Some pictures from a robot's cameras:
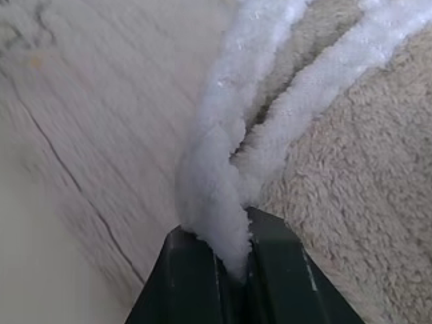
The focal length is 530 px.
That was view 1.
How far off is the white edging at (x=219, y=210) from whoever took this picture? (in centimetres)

7.8

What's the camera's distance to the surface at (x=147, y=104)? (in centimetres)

18.4

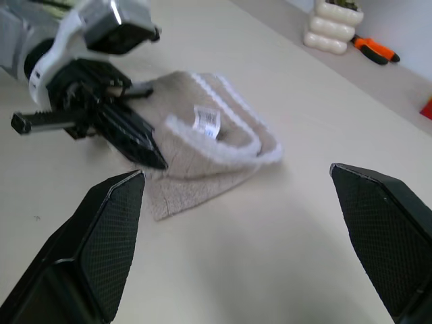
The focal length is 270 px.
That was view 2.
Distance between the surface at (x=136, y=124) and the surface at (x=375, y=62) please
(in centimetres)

53.2

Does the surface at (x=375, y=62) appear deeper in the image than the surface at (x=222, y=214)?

yes

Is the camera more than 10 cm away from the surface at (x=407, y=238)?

no

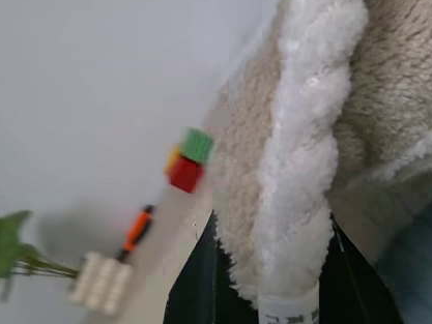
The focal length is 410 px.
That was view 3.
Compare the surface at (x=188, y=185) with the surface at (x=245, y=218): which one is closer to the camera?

surface at (x=245, y=218)

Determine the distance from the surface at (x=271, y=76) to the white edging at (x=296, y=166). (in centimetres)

1.6

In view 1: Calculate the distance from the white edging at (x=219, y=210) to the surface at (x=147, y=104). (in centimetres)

11.2

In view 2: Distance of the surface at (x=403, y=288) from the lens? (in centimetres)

6.4

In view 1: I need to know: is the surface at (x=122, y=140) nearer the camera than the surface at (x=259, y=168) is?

no

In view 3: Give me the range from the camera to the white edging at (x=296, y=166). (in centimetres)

5.8

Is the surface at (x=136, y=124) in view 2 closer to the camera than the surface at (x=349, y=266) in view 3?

no

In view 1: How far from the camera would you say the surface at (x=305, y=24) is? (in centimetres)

10.5

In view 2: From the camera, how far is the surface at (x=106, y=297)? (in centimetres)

6.6

